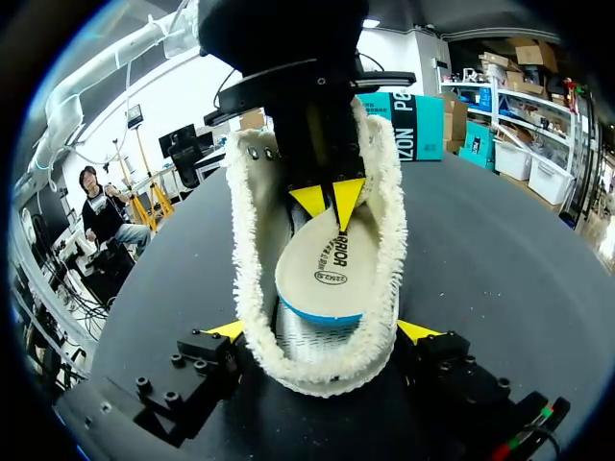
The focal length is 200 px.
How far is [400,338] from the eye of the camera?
85mm

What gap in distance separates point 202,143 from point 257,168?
2.888 metres

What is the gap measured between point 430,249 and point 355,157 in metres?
0.102

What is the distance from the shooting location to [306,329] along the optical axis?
82 mm

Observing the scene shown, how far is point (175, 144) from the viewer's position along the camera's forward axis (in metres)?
1.674

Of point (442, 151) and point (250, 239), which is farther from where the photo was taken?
point (442, 151)

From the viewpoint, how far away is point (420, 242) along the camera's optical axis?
16.4 cm

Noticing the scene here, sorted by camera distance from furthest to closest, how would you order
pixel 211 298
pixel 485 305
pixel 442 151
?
pixel 442 151 > pixel 211 298 > pixel 485 305

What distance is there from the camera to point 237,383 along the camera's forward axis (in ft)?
0.238

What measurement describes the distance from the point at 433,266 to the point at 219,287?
0.174 m

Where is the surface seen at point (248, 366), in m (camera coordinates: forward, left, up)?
(0.089, 0.039, -0.065)

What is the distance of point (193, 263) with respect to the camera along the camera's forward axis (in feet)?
0.595

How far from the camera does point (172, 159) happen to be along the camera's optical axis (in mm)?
1715

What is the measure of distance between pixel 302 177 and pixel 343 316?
84 millimetres

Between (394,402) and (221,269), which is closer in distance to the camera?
(394,402)

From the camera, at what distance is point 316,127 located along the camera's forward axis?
0.107m

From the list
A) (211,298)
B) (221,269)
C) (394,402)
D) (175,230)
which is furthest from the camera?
(175,230)

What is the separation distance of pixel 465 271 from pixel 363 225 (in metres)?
0.093

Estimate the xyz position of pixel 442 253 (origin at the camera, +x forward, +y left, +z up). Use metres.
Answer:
(0.150, -0.104, -0.007)

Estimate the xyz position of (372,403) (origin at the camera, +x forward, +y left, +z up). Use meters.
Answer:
(0.074, -0.025, -0.077)

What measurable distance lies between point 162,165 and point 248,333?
133.56 inches

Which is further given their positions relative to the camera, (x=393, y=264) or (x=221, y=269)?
(x=221, y=269)

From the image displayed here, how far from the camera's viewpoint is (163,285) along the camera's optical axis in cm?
15.8
